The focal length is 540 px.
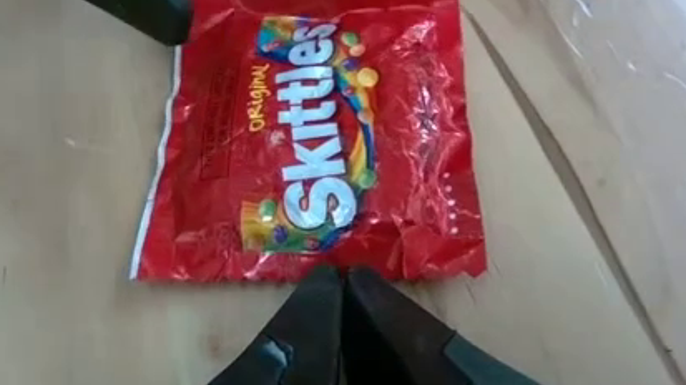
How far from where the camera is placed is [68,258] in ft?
0.392

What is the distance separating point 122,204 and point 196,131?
25 millimetres

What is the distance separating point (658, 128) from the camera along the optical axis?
11.9 cm

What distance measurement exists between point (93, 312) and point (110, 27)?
82 mm

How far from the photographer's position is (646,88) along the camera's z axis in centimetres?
12.3

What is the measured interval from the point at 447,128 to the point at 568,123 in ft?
0.086

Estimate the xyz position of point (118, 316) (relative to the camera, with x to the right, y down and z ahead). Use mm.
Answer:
(-48, 27, 113)

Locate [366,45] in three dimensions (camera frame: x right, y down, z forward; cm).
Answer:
(0.5, -3.5, 13.0)

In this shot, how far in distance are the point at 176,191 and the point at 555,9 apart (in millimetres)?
100

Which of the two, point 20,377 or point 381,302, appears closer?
point 381,302

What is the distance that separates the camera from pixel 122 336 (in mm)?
111

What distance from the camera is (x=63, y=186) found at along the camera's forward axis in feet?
0.419

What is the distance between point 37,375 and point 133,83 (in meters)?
0.075

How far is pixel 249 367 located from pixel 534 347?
6.1cm

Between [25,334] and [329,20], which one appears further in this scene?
[329,20]

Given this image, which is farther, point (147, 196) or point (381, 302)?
point (147, 196)

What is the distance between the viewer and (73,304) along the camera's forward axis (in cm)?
11.5

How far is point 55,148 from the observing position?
0.435 feet

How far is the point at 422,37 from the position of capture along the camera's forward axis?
129 millimetres

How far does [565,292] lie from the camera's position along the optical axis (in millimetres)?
107

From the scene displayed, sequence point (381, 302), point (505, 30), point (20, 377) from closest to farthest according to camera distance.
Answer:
point (381, 302) → point (20, 377) → point (505, 30)

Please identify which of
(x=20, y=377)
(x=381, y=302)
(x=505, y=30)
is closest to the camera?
(x=381, y=302)

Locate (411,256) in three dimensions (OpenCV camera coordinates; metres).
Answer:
(0.013, 0.013, 0.109)
